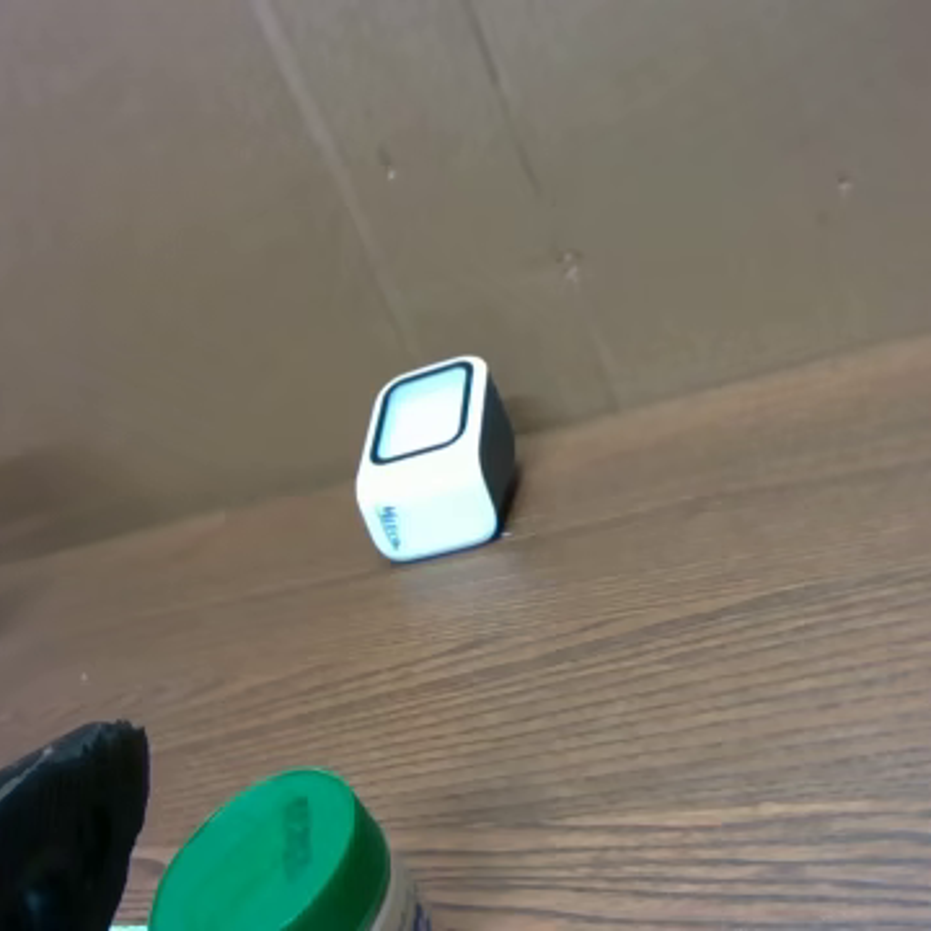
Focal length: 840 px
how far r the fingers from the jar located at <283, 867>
18.1 centimetres.
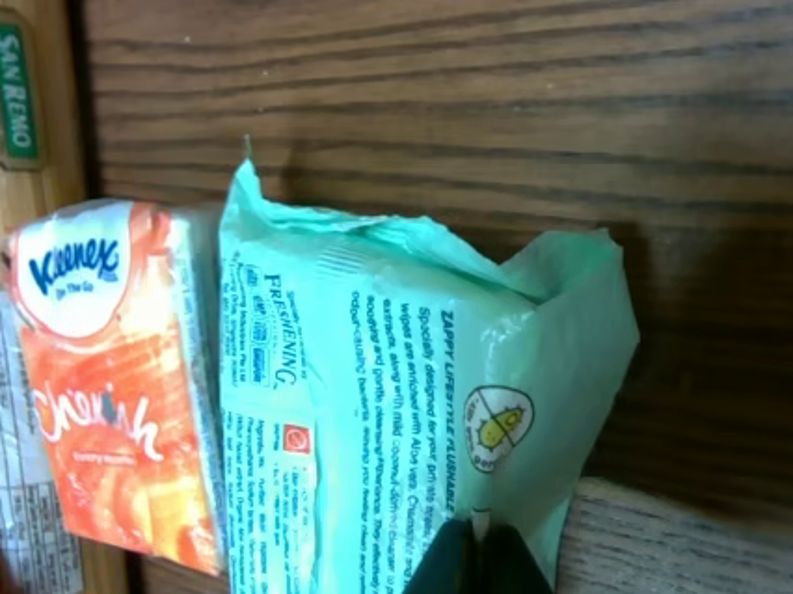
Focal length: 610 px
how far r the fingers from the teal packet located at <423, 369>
3.2 centimetres.
